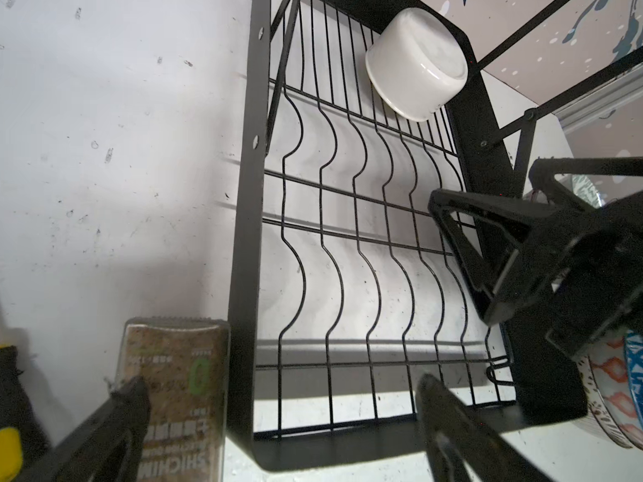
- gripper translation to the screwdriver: left by 11.8 cm, down by 4.1 cm, forward by 1.1 cm
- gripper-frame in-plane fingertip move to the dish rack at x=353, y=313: right by 6.2 cm, down by 7.6 cm
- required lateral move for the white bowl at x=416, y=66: right
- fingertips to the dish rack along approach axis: 11.5 cm
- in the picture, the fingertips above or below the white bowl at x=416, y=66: below
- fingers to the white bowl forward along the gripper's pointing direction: 25.1 cm
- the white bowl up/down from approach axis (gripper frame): up by 9.7 cm
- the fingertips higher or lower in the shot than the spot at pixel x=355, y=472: higher
